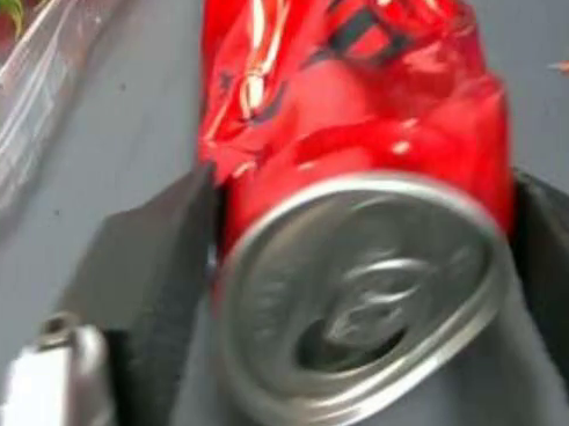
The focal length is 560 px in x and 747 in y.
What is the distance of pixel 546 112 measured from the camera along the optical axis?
17.1 cm

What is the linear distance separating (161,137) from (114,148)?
0.014 metres

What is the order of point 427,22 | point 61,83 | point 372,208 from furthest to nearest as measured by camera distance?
point 61,83, point 427,22, point 372,208

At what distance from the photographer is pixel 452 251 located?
101mm

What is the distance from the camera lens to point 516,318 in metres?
0.133

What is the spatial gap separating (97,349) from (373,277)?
4.8cm

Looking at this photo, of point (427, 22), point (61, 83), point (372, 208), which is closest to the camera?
point (372, 208)

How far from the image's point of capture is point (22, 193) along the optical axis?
0.541 ft

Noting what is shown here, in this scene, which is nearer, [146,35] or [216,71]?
[216,71]

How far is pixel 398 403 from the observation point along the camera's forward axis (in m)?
0.123

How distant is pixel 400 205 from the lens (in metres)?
0.094

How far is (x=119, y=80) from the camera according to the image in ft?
0.623

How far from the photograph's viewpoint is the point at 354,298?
104mm

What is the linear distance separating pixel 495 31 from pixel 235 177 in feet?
0.420

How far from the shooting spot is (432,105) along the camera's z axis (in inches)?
3.97

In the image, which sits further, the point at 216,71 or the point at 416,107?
the point at 216,71

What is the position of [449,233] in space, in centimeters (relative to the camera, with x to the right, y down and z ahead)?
(2.9, 0.3, 9.9)

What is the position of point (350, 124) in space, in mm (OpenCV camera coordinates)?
(11, -11, 96)

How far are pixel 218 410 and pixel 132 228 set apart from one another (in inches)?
1.62

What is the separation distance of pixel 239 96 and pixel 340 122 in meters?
0.032

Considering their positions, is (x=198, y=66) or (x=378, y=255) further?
(x=198, y=66)

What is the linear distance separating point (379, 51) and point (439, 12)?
0.069 ft

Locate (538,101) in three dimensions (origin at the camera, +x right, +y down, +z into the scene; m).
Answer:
(0.081, -0.027, 0.174)
